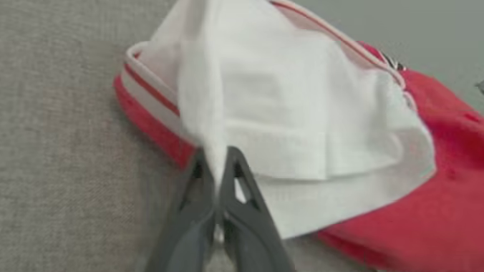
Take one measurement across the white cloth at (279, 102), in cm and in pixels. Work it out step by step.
True size ≈ 11.3 cm
Edge pixels: (172, 9), (393, 201)
Size in the image = sqrt((393 - 172)^2 + (201 - 9)^2) = 293 px
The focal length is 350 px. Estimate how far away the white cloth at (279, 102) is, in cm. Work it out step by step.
Depth = focal length * true size / size in the image = 350 * 11.3 / 293 = 13.5 cm
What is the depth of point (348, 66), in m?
0.148
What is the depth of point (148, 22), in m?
0.195
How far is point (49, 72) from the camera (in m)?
0.142
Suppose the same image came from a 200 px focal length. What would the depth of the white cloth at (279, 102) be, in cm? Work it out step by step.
Depth = focal length * true size / size in the image = 200 * 11.3 / 293 = 7.7 cm
